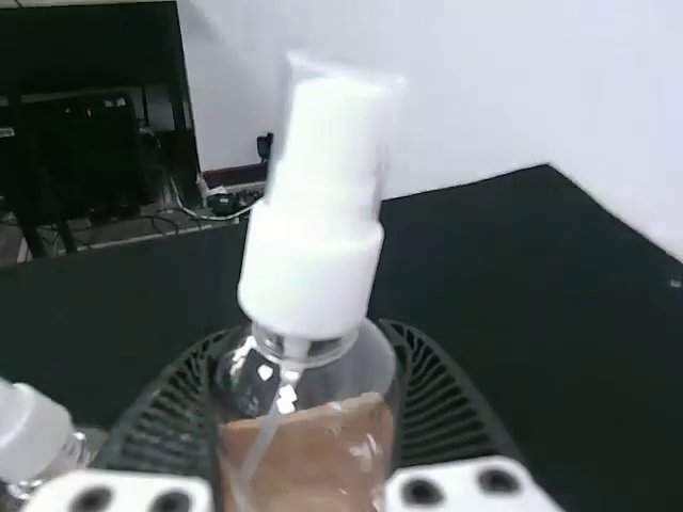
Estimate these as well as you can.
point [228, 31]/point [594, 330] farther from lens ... Point [228, 31]
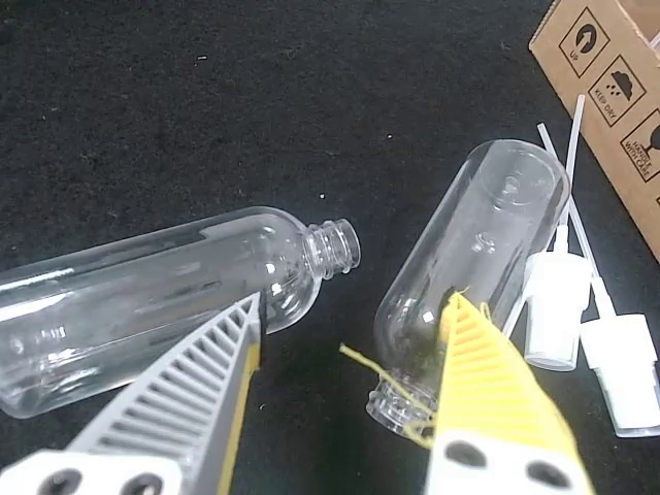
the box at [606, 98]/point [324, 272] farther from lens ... The box at [606, 98]
